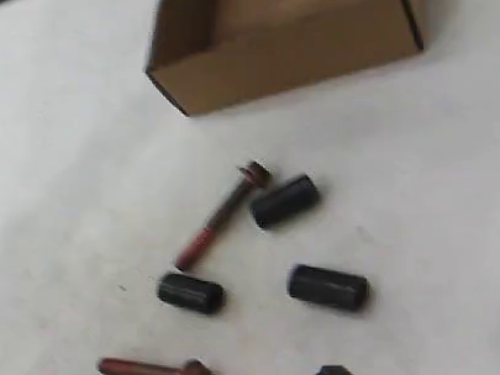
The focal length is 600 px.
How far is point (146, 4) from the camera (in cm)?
41.8
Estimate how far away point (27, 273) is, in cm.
35.5
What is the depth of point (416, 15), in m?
0.29
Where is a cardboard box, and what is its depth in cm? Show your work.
Location: (290, 48)
Opposite edges: (151, 47), (422, 47)
Apparent size = 422 - 151 = 271 px
Actual size ≈ 14.2 cm
Depth = focal length · actual size / apparent size = 600 · 14.2 / 271 = 31.4 cm
